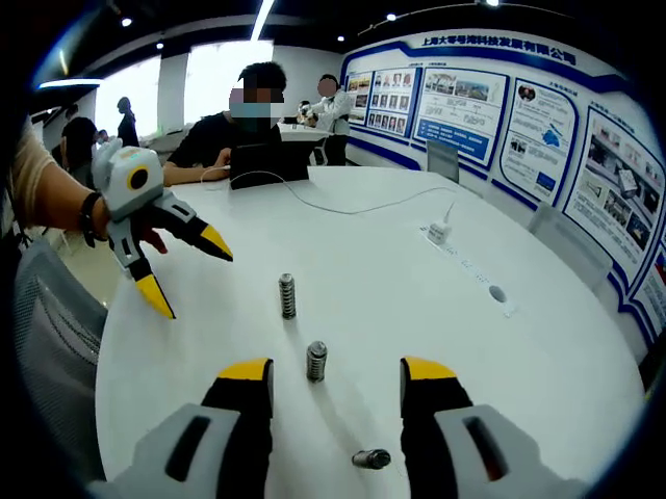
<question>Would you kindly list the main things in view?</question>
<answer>In view are a white table, small metal parts, grippers, a laptop, a power strip, chairs, people and wall posters.</answer>
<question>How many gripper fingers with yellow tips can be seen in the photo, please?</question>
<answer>Four yellow-tipped fingers.</answer>
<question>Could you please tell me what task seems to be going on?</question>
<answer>Someone seems to be using hand-held grippers to handle small metal parts on a table.</answer>
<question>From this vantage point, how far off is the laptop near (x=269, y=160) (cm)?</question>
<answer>Around 52.7 centimeters.</answer>
